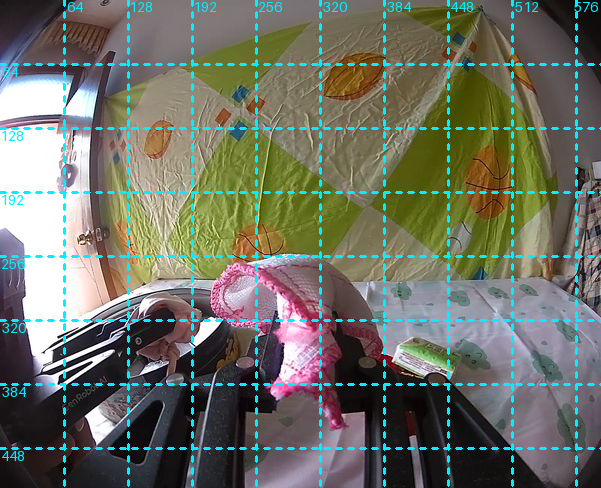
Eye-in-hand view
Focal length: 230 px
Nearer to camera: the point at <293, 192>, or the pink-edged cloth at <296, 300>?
the pink-edged cloth at <296, 300>
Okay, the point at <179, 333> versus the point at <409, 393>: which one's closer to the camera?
the point at <409, 393>
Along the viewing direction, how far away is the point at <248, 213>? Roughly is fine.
0.51 metres
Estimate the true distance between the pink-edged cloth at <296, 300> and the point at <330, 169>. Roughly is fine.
0.40 metres
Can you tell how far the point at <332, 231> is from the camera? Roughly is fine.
0.48 metres
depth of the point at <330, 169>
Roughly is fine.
0.44 metres
